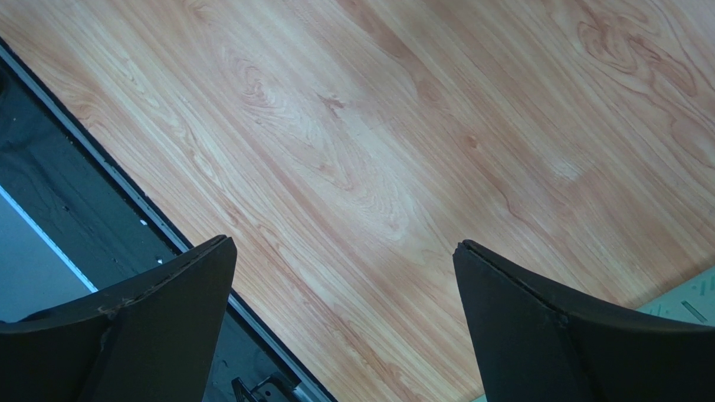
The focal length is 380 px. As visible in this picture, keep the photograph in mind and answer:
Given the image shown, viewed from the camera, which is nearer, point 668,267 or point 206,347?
point 206,347

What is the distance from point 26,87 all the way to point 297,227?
324mm

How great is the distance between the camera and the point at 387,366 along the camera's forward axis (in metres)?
0.353

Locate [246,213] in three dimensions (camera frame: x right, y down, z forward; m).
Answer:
(-0.103, 0.012, 0.349)

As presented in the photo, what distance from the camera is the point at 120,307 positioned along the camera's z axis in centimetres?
7.9

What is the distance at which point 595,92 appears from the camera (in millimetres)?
255

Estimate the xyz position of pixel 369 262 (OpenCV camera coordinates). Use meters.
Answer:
(0.010, 0.053, 0.330)

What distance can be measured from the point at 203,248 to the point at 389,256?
211 millimetres

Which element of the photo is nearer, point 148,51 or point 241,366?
point 148,51

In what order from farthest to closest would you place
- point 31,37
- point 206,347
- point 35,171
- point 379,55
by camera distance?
point 35,171 → point 31,37 → point 379,55 → point 206,347

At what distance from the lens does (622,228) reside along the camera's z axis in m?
0.272

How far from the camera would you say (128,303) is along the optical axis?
0.269ft

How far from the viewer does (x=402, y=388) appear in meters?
0.355

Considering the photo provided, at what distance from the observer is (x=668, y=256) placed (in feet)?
0.884

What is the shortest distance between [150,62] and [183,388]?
1.059ft

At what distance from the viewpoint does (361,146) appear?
30.5cm

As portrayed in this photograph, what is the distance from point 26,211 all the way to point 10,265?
0.091 m

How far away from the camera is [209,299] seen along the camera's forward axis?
4.79 inches

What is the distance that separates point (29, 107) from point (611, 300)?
56.6 centimetres

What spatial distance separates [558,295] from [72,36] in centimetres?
44.6

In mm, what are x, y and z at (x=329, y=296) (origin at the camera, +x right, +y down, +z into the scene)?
(-26, 88, 350)

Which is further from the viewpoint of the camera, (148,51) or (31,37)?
(31,37)

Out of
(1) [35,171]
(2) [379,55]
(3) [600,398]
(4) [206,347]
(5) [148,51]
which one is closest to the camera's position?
(3) [600,398]
